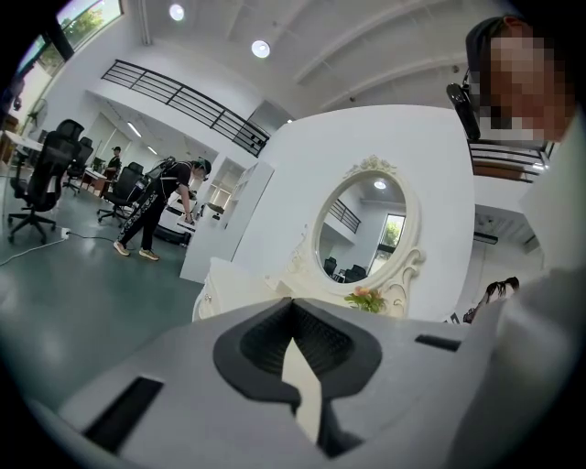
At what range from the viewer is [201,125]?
268.7cm

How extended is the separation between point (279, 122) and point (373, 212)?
5.458 m

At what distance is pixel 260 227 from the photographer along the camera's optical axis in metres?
1.520

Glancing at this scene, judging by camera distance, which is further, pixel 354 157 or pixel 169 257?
pixel 169 257

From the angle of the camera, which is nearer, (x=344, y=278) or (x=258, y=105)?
(x=344, y=278)

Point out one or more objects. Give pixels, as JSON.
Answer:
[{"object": "oval mirror", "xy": [362, 233]}, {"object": "person", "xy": [154, 203]}]

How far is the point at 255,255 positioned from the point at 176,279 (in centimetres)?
118.1

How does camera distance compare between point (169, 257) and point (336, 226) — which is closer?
point (336, 226)

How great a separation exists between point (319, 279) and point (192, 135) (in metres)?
4.260

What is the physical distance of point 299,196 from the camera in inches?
45.27

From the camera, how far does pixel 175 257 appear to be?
1.888 meters

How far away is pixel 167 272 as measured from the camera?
142.4 centimetres

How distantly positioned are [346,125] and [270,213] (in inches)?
45.47

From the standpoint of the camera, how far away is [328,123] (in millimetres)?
1346

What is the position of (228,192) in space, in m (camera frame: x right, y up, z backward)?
(-1.961, 1.212, -3.975)

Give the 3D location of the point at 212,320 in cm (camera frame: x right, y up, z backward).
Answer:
(-4.8, -5.4, -6.9)

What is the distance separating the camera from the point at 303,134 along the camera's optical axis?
1.782 meters

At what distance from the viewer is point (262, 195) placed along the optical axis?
6.262ft
